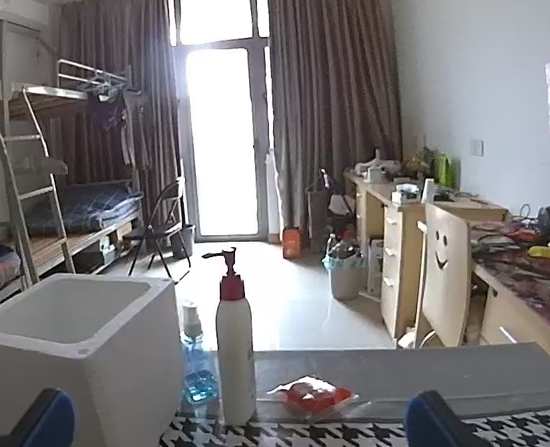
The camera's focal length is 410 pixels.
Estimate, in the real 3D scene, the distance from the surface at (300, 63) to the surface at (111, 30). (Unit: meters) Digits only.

1.89

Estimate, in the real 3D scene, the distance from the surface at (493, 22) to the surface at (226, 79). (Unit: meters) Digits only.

2.67

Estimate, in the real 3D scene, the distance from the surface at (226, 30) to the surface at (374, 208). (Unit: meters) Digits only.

2.38

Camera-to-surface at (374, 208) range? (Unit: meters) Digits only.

2.64

